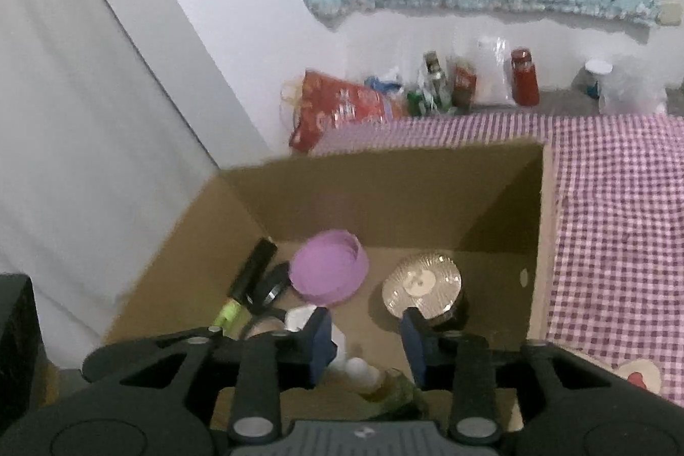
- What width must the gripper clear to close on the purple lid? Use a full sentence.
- For the purple lid, the width is 7.5 centimetres.
